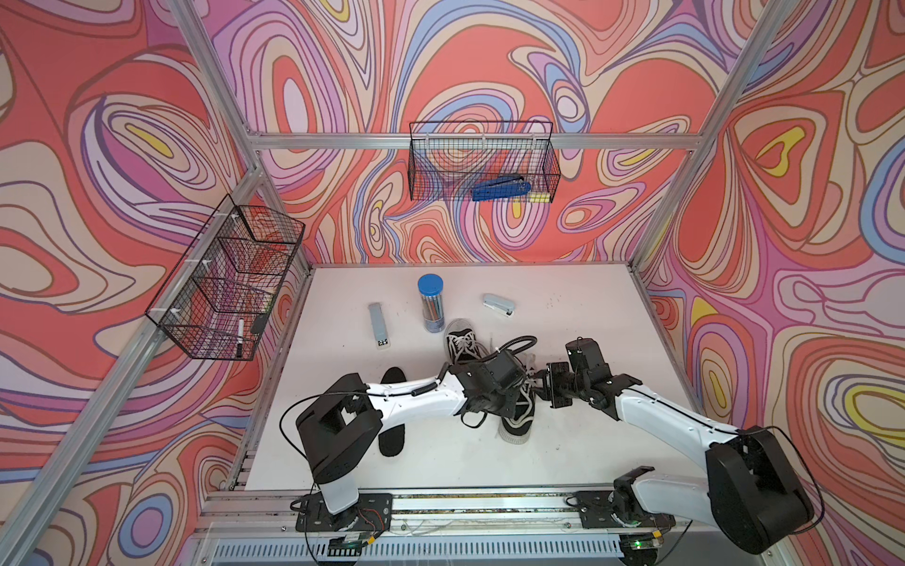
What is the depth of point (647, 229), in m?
1.172
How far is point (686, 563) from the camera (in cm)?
69.6
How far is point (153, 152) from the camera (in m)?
0.640
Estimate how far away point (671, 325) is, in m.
1.067
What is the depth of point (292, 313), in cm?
115.1
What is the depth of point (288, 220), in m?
0.857
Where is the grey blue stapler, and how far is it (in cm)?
(503, 306), 106.4 cm
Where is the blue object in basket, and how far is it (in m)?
(517, 186), 0.882 m
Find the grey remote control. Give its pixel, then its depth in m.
(380, 330), 0.976 m
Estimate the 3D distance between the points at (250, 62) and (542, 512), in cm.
120.5
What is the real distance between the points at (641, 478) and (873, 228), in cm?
55.8
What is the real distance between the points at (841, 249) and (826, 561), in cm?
56.8
